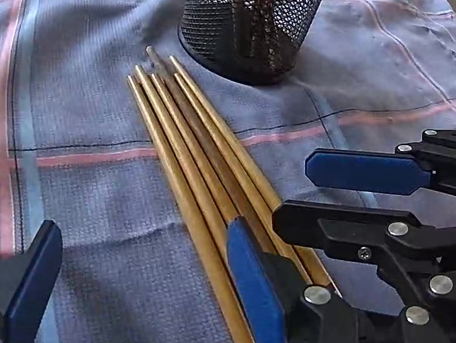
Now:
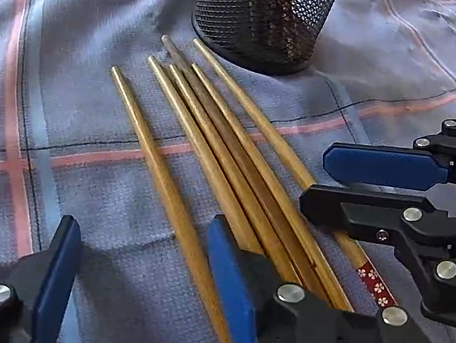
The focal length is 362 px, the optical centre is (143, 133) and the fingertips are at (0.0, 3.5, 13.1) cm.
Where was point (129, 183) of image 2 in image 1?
[110, 183]
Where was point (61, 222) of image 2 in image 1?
[41, 226]
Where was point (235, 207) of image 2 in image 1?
[212, 210]
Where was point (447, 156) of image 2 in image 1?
[429, 162]
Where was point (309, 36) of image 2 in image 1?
[291, 48]
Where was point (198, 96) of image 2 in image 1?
[179, 104]
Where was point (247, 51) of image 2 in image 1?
[229, 62]
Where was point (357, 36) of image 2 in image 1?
[342, 49]
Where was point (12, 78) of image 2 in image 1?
[3, 84]
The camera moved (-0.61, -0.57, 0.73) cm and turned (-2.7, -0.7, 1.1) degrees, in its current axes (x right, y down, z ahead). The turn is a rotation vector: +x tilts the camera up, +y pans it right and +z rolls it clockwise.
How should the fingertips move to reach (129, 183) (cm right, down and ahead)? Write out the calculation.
In image 1: (110, 183)
Lens distortion: small
Without the rotation = (110, 183) rotated by (2.7, 0.7, -1.1) degrees = (115, 166)
Disparity in y = 166 - 183 = -17 px
Pixels from centre = 166 - 133 = 33 px
Depth = (focal length * move down - pixels from centre * move ahead) / disparity = (362 * (-0.57) - 33 * 0.73) / (-17) = (-206.34 - 24.09) / (-17) = -230.43 / (-17) = 13.6 cm
Right of the camera = (x - centre x) * depth / focal length = (129 - 143) * 13.6 / 362 = -0.5 cm
Down from the camera = (y - centre y) * depth / focal length = (183 - 133) * 13.6 / 362 = 1.9 cm
From the fingertips = (right, down, depth) - fingertips = (-0.5, 1.9, 13.6) - (0.0, 3.5, 13.1) = (-0.5, -1.6, 0.5) cm
Between the fingers? maybe
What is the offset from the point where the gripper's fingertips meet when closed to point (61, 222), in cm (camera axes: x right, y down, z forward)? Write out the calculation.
In image 1: (41, 226)
Lens distortion: small
Without the rotation = (41, 226) rotated by (2.7, 0.7, -1.1) degrees = (48, 210)
Disparity in x = 48 - 61 = -13 px
Pixels from centre = 48 - 143 = -95 px
Depth = (focal length * move right - pixels from centre * move ahead) / disparity = (362 * (-0.61) - (-95) * 0.73) / (-13) = (-220.82 - (-69.35)) / (-13) = -151.47 / (-13) = 11.7 cm
Right of the camera ~ -2.8 cm
Down from the camera ~ 3.0 cm
From the fingertips = (right, down, depth) - fingertips = (-2.8, 3.0, 11.7) - (0.0, 3.5, 13.1) = (-2.8, -0.5, -1.4) cm
Between the fingers? maybe
